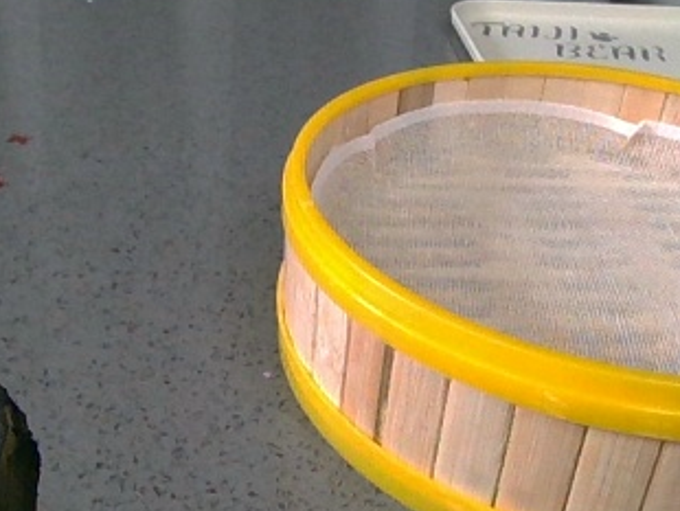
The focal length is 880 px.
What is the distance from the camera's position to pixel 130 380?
0.29 metres

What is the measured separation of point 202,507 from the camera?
246 millimetres

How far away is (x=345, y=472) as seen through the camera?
262mm

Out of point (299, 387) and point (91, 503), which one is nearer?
point (91, 503)

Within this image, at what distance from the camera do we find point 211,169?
429mm

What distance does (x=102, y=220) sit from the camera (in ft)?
1.25

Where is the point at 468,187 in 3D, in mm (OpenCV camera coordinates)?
(52, -28, 359)

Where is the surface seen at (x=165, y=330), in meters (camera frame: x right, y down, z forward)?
(-0.063, 0.027, 0.316)

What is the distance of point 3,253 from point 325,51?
1.026 ft

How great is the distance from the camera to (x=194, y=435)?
271 millimetres

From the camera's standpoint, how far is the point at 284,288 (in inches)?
11.64

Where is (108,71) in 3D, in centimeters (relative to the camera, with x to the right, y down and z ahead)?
(-14.5, -11.5, 54.2)

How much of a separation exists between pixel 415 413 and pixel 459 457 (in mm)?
16

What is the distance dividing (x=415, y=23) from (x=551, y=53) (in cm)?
11.2

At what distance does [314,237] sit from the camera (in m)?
0.26

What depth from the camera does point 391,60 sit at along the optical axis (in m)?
0.60

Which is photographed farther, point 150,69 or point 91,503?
point 150,69

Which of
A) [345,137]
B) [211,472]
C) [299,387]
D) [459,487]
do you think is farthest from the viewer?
[345,137]

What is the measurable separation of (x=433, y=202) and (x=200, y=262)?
0.318 ft

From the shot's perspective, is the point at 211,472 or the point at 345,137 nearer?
the point at 211,472

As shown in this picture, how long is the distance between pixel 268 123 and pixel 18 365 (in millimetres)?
228

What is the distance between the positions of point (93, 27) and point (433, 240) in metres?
0.40

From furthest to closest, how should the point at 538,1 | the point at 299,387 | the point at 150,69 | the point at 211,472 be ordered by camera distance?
the point at 538,1
the point at 150,69
the point at 299,387
the point at 211,472
